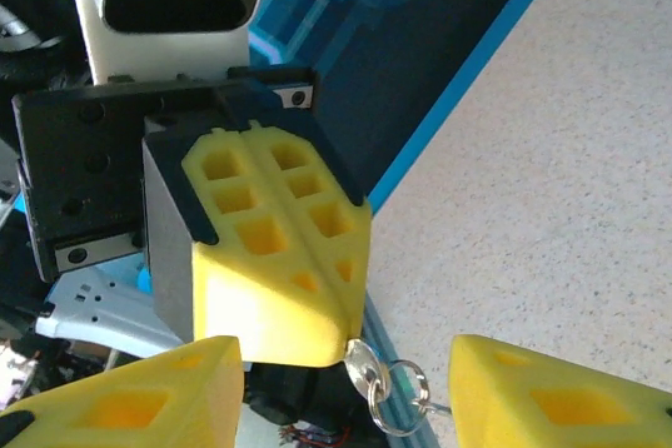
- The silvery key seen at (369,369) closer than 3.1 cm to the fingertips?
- yes
